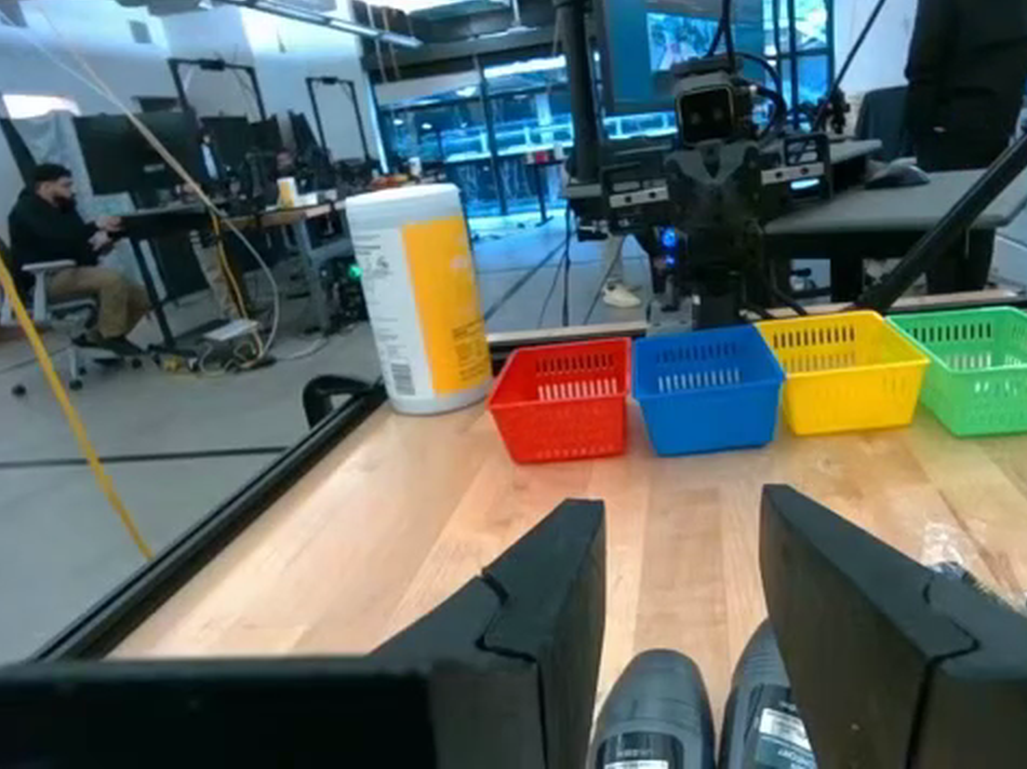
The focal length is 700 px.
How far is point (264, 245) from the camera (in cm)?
350.2
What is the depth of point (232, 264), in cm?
346.8
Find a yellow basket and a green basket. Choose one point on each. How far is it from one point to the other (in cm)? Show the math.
Yellow basket: at (833, 389), depth ~ 52.0 cm
Green basket: at (1010, 383), depth ~ 47.0 cm
Offset across the image ~ 10.5 cm
Depth offset = 52.0 - 47.0 = 5.0 cm
Straight-line distance = sqrt(offset across the image**2 + depth offset**2) = sqrt(10.5**2 + 5.0**2) = 11.6 cm
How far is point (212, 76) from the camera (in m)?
3.664
